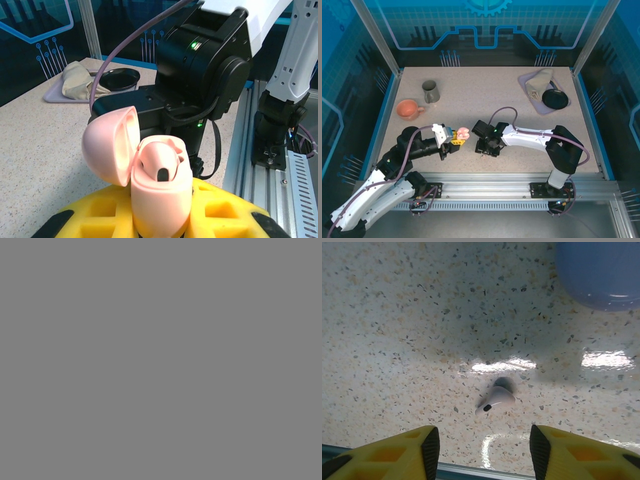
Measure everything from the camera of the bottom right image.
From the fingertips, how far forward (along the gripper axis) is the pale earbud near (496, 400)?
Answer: Around 1.1in to go.
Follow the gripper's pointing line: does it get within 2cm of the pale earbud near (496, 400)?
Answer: yes
